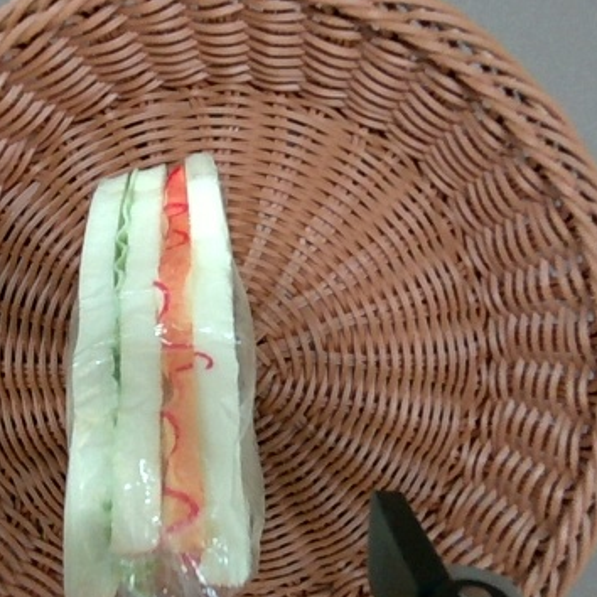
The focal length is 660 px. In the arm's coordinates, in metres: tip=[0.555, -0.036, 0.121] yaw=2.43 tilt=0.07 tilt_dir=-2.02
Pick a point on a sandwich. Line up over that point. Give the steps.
Sandwich: pixel (161, 402)
Spot straight below the gripper: (182, 500)
Error right in the image ≈ -0.007 m
Error up in the image ≈ 0.020 m
Image right, in the arm's axes = (cos(yaw), sin(yaw)) = (cos(2.43), sin(2.43)) = (-0.757, 0.653)
Image up, in the arm's axes = (-sin(yaw), cos(yaw)) = (-0.653, -0.757)
Move = error right × image right + error up × image up = -0.007 × (-0.757, 0.653) + 0.020 × (-0.653, -0.757) = (-0.008, -0.020) m
Target = tip + move = (0.555, -0.036) + (-0.008, -0.020) = (0.547, -0.056) m
Distance to move = √((-0.008)² + (-0.020)²) = 0.022 m
Lined up before moving (within 0.02 m)? 0.022 ≥ 0.02, so no
